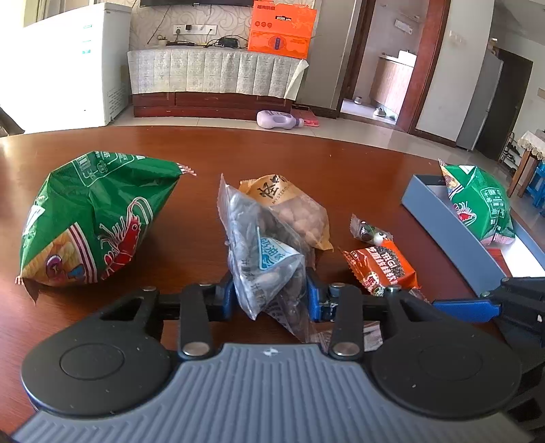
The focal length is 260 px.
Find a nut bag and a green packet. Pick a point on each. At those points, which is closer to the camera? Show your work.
Nut bag: pixel (275, 193), depth ≈ 18.3 cm
Green packet: pixel (479, 199), depth ≈ 23.1 cm
Comparison: 18.3 < 23.1
Closer: nut bag
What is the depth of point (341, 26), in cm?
163.6
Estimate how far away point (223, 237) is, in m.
0.20
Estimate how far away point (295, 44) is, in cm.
140.7
